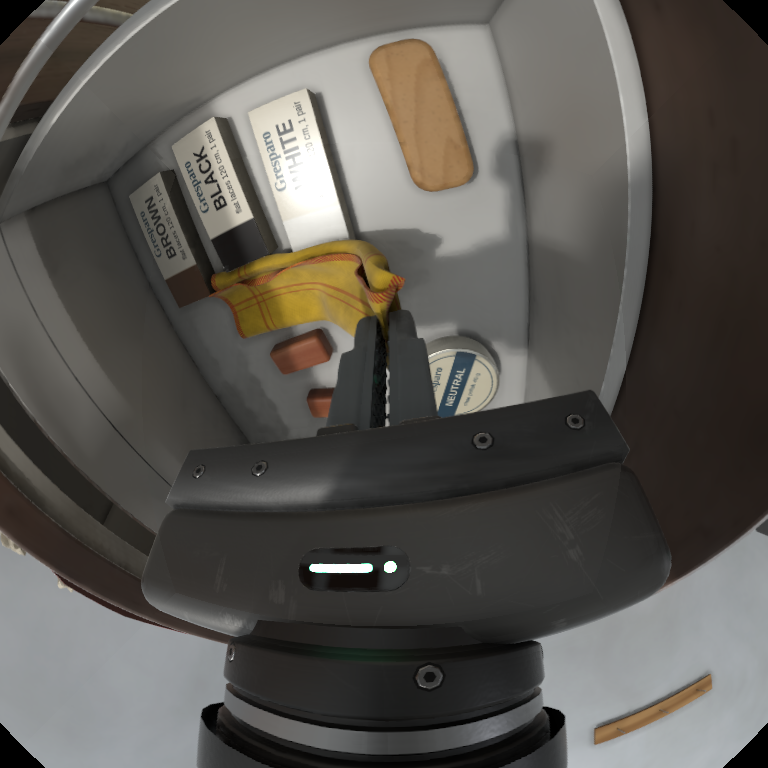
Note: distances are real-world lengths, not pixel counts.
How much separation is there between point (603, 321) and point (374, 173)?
15.9 cm

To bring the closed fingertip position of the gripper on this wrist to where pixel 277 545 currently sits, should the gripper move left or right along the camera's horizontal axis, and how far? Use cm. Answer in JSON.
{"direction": "left", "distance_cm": 2.2}

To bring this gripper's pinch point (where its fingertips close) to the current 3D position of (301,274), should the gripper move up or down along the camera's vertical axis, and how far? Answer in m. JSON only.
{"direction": "up", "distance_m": 0.050}

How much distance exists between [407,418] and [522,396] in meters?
0.231

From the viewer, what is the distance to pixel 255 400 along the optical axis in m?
0.306

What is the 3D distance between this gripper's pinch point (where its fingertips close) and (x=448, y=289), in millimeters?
92

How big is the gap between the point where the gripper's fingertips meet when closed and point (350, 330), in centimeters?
4.9

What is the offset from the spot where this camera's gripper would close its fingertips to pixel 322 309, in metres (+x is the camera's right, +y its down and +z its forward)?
(-0.048, -0.030, 0.074)

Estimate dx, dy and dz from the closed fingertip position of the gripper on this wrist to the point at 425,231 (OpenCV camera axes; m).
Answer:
(0.026, -0.077, 0.040)

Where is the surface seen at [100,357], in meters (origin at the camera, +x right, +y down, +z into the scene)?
(-0.219, -0.021, 0.167)

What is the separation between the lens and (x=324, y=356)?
0.242 meters

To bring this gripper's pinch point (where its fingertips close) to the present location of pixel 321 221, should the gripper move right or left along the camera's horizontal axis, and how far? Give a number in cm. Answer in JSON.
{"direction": "left", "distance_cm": 4.1}

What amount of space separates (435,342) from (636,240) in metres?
0.174

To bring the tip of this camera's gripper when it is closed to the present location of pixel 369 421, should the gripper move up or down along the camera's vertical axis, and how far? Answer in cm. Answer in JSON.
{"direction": "down", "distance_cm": 3.7}

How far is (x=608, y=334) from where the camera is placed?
0.108 m

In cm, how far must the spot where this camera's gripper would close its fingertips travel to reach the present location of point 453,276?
9.2

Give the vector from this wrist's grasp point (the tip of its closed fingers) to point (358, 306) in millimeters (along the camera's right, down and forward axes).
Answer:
(-17, -20, 29)

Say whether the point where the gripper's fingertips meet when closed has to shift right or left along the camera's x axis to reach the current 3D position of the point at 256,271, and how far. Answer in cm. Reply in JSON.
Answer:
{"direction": "left", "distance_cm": 9.3}

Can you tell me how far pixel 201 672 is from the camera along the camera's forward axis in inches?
16.01

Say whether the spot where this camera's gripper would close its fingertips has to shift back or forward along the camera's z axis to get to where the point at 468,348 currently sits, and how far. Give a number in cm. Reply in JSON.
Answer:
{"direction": "forward", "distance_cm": 7.4}
